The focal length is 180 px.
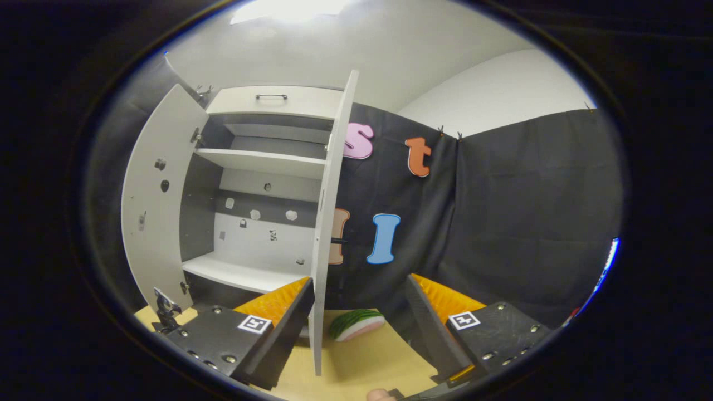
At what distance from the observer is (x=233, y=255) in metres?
0.676

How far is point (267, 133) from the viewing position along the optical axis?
65.5 centimetres

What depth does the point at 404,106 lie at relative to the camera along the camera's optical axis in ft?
6.782

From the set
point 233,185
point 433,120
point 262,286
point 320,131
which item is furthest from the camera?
point 433,120

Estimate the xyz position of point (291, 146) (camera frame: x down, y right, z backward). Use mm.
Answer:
(-312, -308, -761)

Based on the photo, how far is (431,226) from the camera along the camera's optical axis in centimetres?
96.1

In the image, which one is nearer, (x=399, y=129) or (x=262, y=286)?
(x=262, y=286)

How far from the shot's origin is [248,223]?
708 millimetres

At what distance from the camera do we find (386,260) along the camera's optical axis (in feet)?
3.095

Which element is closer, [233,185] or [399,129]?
[233,185]

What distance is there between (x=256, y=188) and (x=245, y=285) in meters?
0.476

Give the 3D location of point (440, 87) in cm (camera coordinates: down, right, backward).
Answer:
(-147.0, 92.7, -140.8)

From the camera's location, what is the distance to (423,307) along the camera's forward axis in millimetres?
96

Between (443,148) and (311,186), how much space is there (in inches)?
34.49

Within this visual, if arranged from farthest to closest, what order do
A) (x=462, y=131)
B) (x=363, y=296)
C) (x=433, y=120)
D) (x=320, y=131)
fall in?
(x=433, y=120) → (x=462, y=131) → (x=363, y=296) → (x=320, y=131)

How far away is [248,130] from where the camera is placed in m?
0.613

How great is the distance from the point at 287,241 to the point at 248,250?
206 millimetres

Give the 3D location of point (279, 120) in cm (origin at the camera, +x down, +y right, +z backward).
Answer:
(-33.5, -27.0, -51.9)

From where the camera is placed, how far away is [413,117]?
71.29 inches

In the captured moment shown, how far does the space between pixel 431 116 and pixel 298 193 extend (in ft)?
5.267

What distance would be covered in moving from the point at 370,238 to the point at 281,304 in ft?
2.750

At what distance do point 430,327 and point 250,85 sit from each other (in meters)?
0.828

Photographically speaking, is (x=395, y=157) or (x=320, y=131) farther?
(x=395, y=157)
